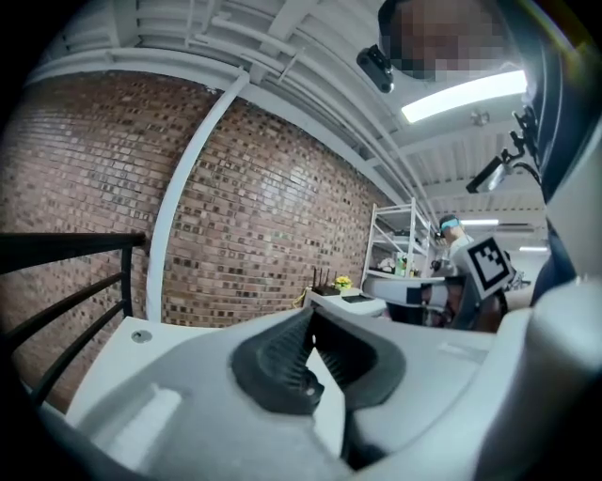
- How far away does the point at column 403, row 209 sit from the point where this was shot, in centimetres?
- 154.0 cm.
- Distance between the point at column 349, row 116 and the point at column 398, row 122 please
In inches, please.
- 32.3 in.
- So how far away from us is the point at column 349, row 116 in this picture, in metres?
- 1.122 m.
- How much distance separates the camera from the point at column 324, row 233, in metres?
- 1.457 m.
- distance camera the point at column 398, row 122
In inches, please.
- 51.6 in.
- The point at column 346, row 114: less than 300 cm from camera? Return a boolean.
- True
